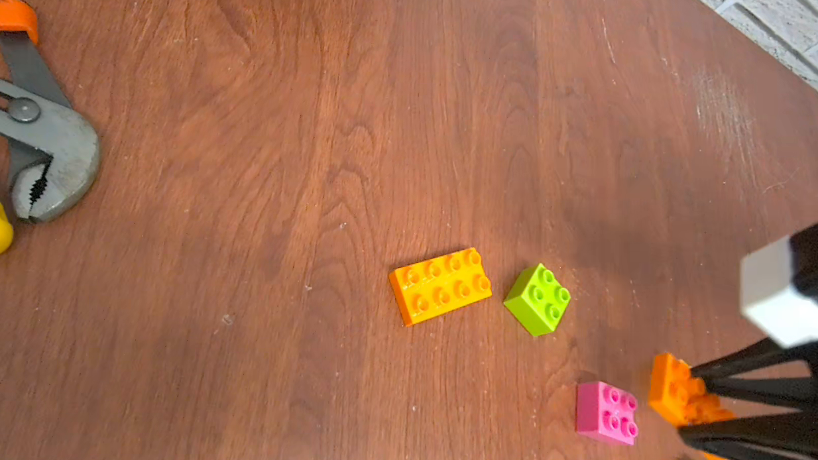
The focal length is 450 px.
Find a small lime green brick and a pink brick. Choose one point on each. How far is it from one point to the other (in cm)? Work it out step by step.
Small lime green brick: pixel (535, 300), depth ≈ 29.2 cm
Pink brick: pixel (606, 405), depth ≈ 30.3 cm
Offset in the image plane ≈ 8.4 cm
Depth offset = 30.3 - 29.2 = 1.1 cm
Straight-line distance = sqrt(offset in the image plane^2 + depth offset^2) = sqrt(8.4^2 + 1.1^2) = 8.5 cm
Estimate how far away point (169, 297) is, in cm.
21.6
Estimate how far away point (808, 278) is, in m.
0.176
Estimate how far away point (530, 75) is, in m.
0.386
